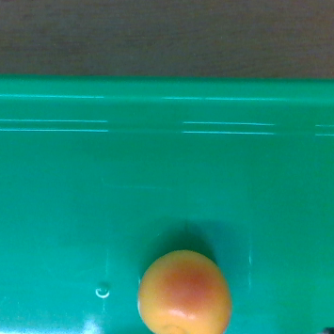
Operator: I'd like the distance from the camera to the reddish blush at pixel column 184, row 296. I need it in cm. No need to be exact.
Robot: Approx. 36 cm.
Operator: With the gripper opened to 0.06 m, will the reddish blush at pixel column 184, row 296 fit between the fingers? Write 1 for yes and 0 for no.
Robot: 1
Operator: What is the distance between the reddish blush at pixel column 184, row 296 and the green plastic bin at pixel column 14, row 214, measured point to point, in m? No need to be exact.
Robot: Approx. 0.14 m.
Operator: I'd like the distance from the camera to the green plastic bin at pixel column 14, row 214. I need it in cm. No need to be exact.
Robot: Approx. 41 cm.
